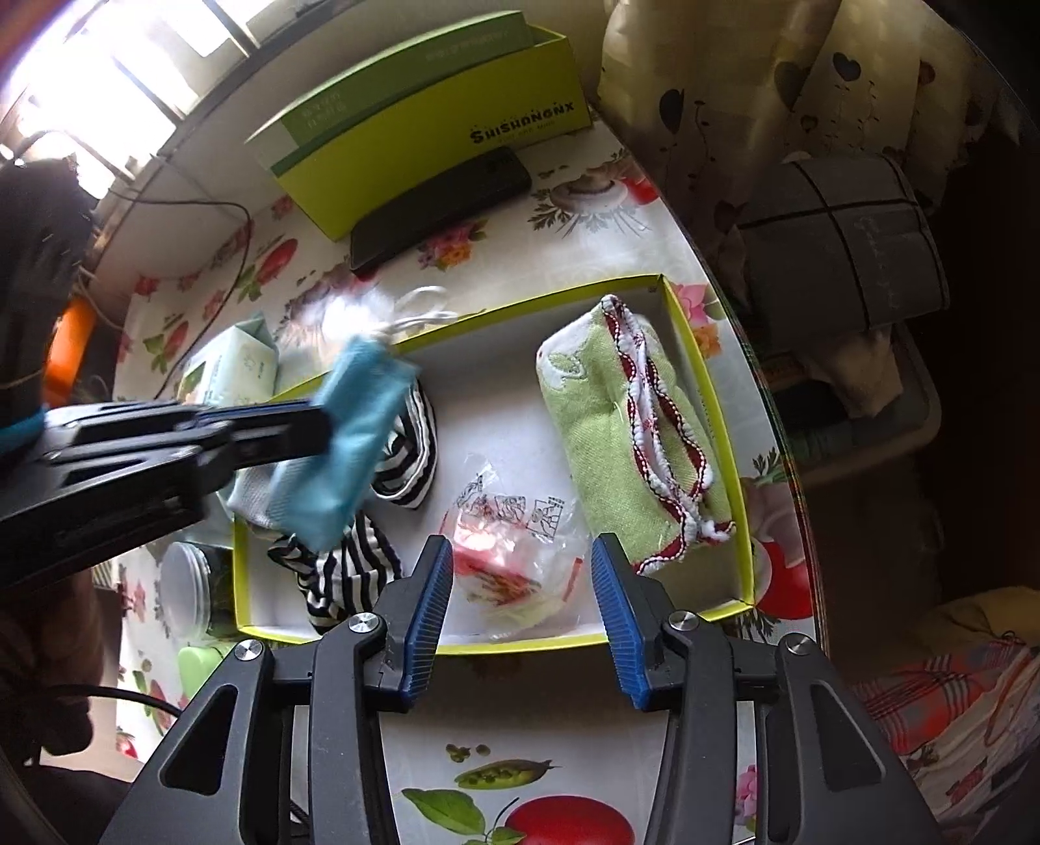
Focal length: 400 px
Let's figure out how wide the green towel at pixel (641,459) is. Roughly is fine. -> 5 centimetres.
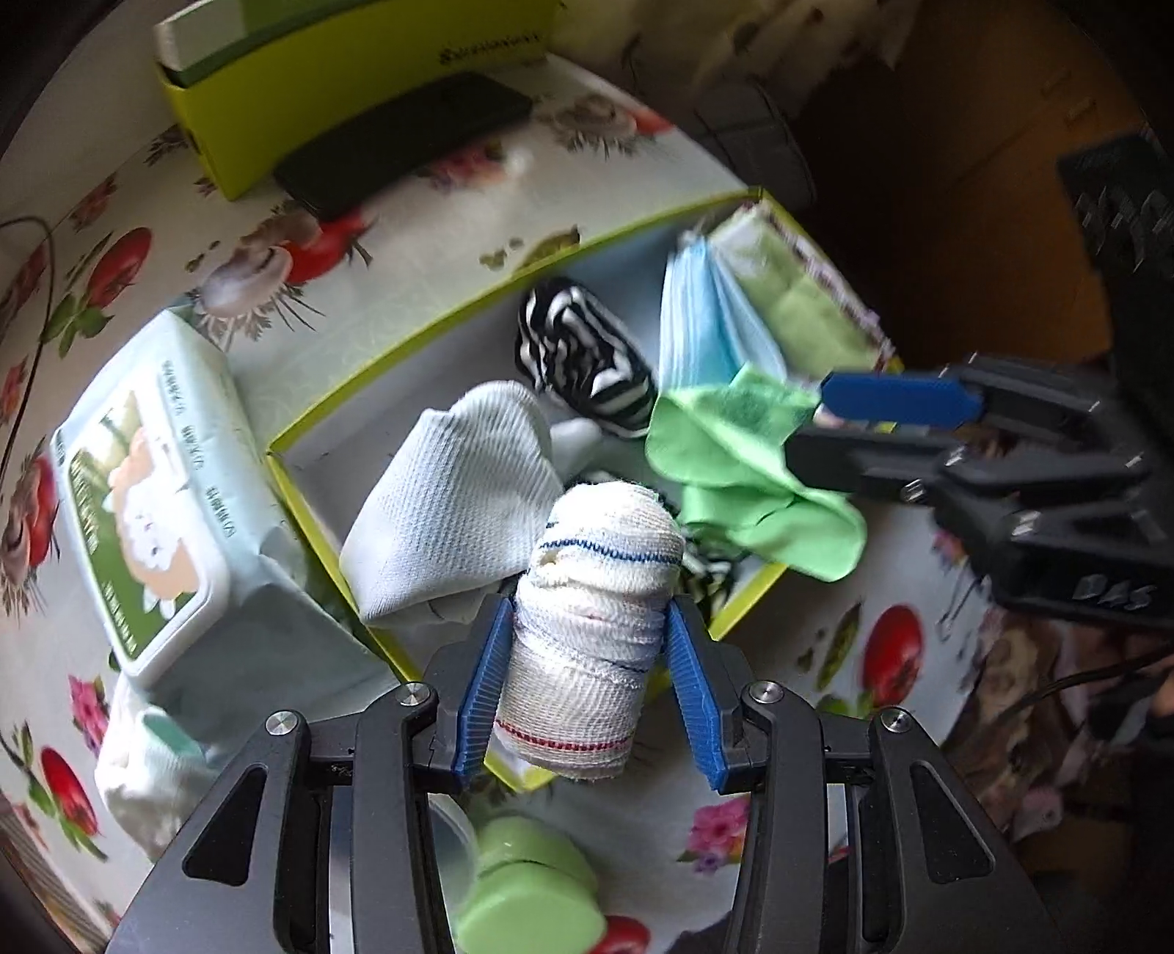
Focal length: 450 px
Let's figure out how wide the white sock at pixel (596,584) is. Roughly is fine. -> 4 centimetres.
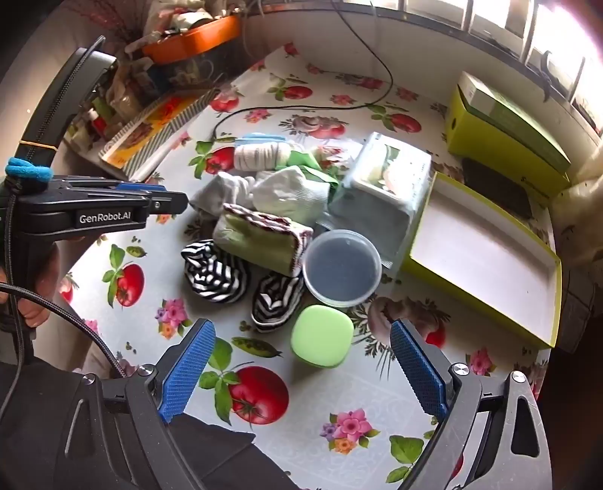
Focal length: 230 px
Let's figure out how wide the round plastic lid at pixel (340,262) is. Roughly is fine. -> 7 centimetres.
